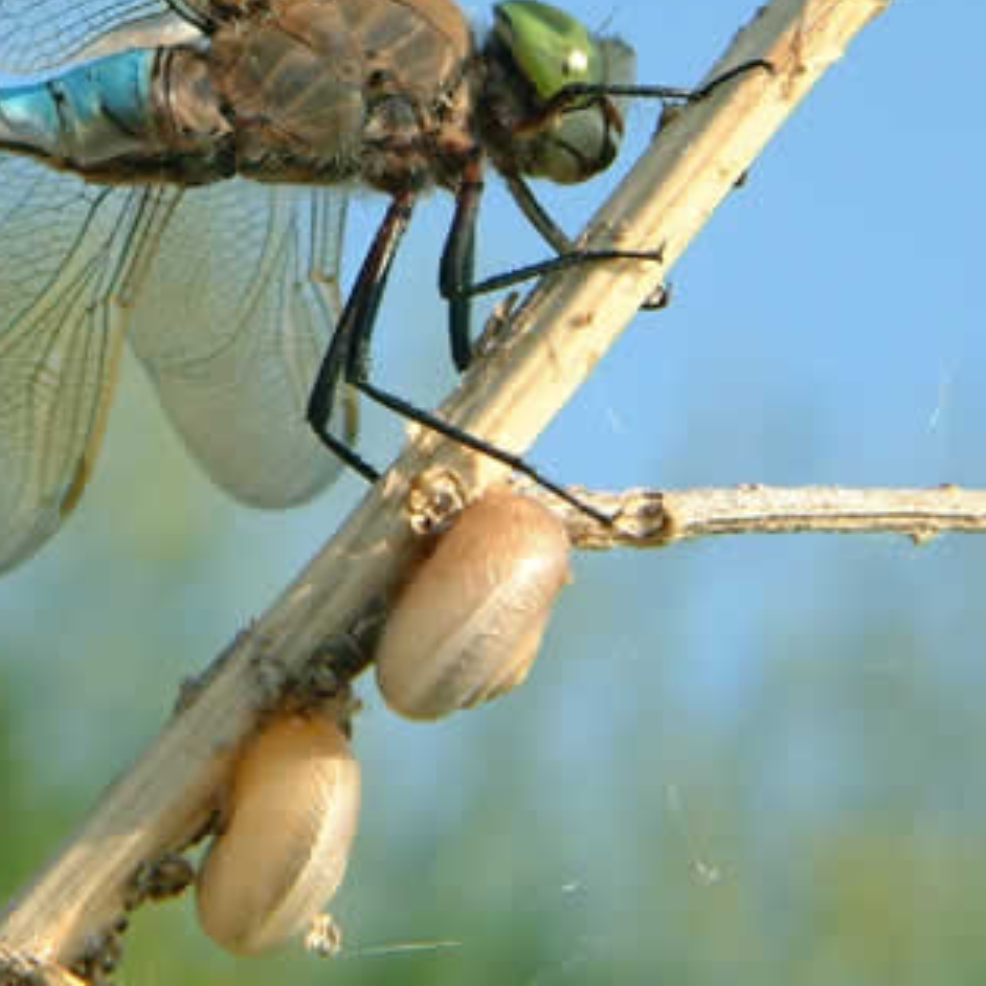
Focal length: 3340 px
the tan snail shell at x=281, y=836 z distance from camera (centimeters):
14.0
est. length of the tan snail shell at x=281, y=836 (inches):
0.4
